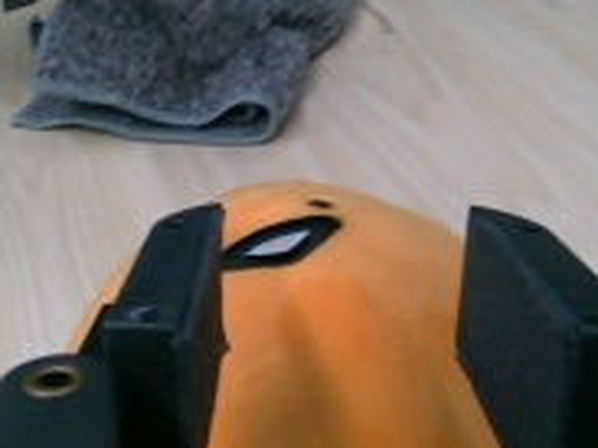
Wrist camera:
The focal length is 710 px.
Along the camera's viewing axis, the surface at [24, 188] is thirty-two centimetres out.
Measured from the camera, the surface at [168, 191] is thirty-one centimetres away.
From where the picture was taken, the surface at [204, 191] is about thirty-one centimetres away.
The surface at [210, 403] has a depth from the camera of nine centimetres.
